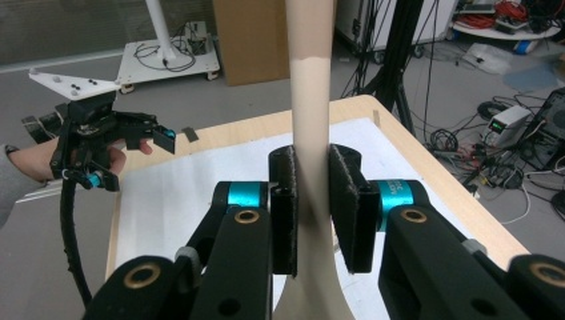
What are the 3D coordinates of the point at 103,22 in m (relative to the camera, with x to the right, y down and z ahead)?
(-1.345, -1.032, 2.157)

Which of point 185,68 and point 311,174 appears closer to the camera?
point 311,174

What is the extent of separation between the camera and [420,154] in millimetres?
575

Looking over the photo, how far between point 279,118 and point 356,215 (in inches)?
23.48

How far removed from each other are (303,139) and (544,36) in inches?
118.69

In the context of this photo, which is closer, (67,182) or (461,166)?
(67,182)

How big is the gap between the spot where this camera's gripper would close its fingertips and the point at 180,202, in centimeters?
41.3

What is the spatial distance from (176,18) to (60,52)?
3.035 feet

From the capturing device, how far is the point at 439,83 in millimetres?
1984

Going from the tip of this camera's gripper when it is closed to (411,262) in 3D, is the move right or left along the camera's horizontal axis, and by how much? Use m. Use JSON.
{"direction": "right", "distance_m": 0.016}

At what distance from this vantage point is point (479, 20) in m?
2.295

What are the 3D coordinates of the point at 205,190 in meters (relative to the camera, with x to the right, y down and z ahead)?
(-0.131, 0.052, 0.497)

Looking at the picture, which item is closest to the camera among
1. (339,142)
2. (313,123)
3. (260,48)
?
(313,123)

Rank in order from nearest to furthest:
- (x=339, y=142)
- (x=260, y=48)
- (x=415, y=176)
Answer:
(x=415, y=176), (x=339, y=142), (x=260, y=48)

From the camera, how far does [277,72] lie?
1948 millimetres

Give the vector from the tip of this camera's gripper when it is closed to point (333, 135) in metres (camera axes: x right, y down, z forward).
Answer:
(0.097, -0.056, 0.483)

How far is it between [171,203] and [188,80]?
1.693 metres

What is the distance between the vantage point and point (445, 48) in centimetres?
236.3

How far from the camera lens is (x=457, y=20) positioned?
92.86 inches

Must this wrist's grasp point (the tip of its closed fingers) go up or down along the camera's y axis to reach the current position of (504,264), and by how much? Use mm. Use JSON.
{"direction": "down", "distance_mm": 143}

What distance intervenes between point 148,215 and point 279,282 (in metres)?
0.237

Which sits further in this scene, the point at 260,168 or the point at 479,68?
the point at 479,68

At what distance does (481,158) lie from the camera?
142.5 centimetres

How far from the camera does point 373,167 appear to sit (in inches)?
20.81

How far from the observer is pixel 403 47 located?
50.24 inches

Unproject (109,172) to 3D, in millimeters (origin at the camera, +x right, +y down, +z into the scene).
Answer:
(-188, 14, 315)
